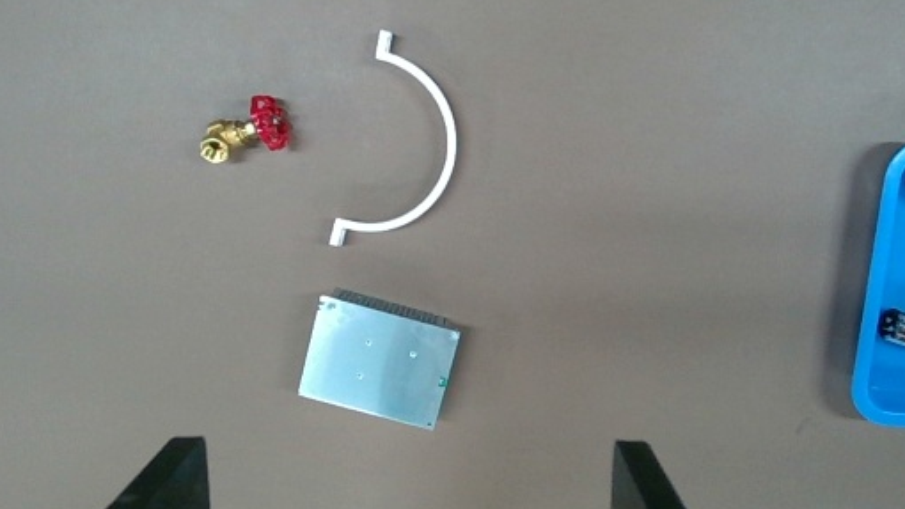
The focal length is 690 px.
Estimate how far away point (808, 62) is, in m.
0.61
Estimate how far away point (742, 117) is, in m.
0.62
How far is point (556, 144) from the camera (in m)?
0.63
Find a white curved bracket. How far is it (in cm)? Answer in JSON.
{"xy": [385, 55], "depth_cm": 60.8}
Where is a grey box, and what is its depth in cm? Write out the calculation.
Position in the image: (382, 357)
Opposite edges: (310, 339), (449, 377)
Apparent span = sqrt((449 - 310)^2 + (377 - 339)^2) = 144 px
Real span: about 13.1 cm
Depth = focal length * real span / apparent span = 690 * 13.1 / 144 = 62.8 cm
